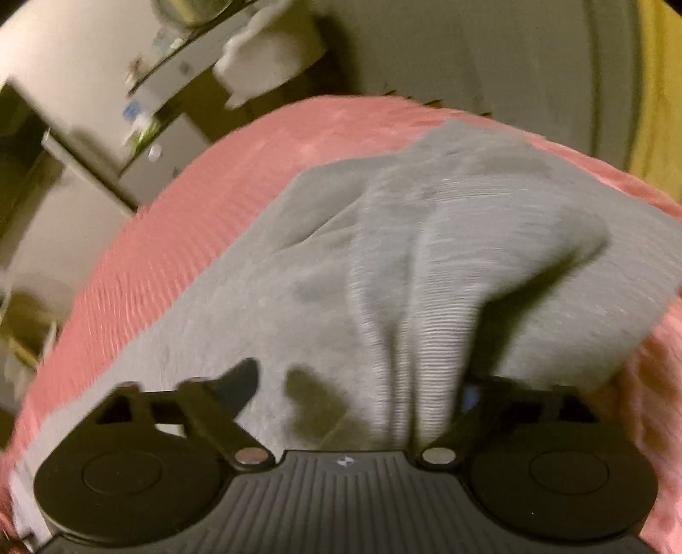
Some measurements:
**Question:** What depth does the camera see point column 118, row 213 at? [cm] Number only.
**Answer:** 143.3

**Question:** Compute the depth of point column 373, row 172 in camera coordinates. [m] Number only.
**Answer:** 0.216

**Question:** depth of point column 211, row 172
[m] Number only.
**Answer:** 0.362

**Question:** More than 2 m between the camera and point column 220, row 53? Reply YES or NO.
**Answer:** NO

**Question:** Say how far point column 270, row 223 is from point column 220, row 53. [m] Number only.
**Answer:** 1.299

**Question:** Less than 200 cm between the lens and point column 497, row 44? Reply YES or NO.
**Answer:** YES

